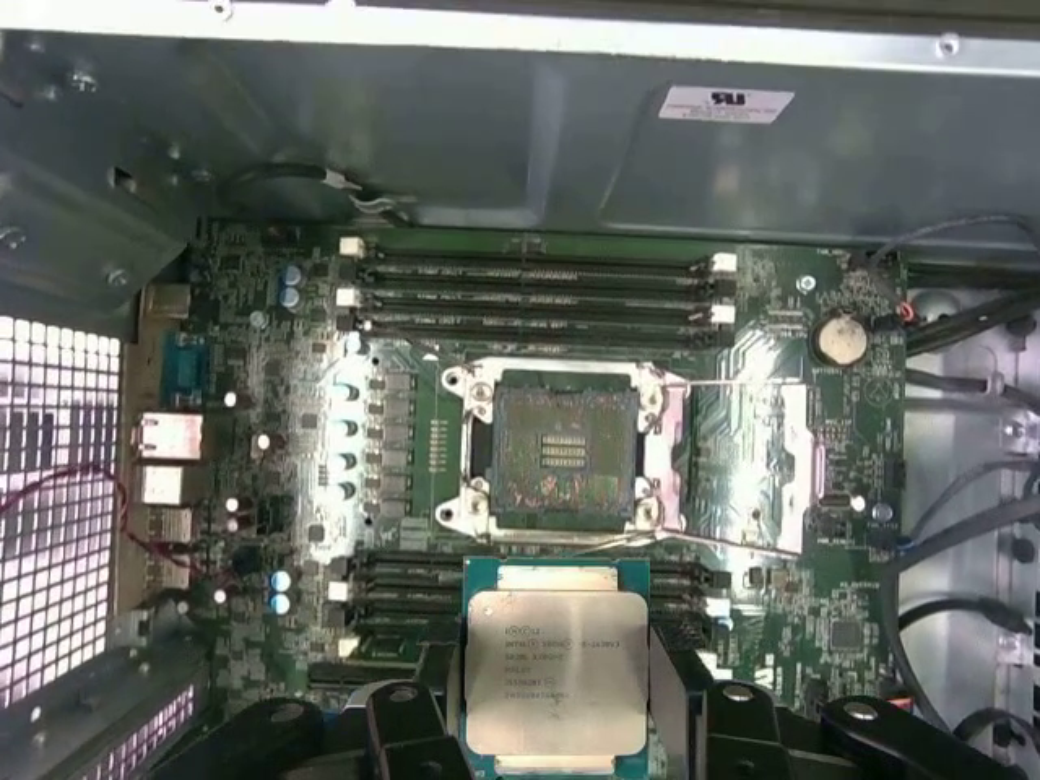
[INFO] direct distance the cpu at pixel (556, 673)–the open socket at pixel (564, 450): 5 inches
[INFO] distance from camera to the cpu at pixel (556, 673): 6 inches
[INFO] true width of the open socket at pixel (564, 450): 3 inches
